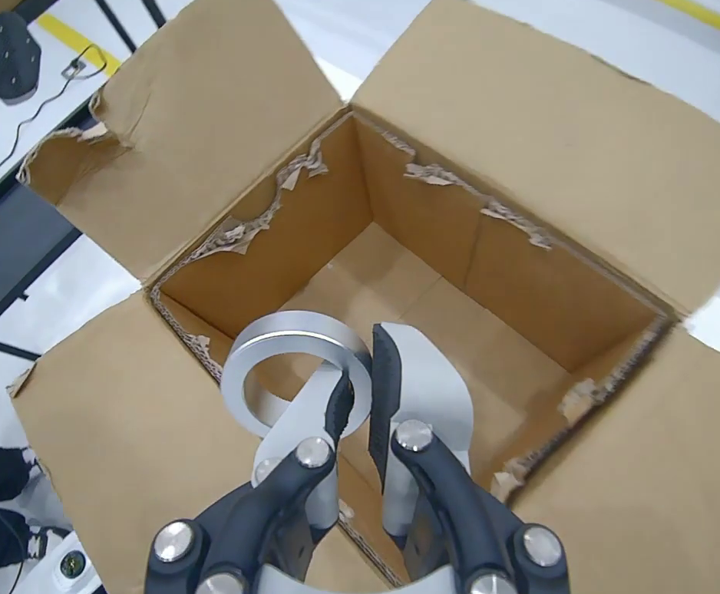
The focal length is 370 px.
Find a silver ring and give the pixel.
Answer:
(290, 335)

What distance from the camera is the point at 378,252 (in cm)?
45.6

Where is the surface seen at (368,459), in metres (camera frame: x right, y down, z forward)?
(0.007, 0.166, 0.360)

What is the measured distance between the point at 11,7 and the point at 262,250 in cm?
64.1

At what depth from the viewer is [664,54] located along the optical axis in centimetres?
136.2

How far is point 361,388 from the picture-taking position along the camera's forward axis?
0.12 metres

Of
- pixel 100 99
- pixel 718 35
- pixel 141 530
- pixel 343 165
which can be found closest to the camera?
pixel 141 530

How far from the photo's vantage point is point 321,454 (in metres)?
0.08

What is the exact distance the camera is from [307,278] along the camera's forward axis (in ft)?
1.49

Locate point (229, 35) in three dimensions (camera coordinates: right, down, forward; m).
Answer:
(-0.102, -0.200, 0.299)

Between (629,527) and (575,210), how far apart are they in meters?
0.20

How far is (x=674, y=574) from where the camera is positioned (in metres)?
0.16

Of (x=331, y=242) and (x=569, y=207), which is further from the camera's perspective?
(x=331, y=242)

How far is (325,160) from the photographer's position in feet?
1.17

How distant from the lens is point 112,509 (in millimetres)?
216

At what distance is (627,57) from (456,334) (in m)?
1.64

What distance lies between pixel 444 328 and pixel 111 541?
1.070 ft

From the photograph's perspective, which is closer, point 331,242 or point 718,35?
point 331,242
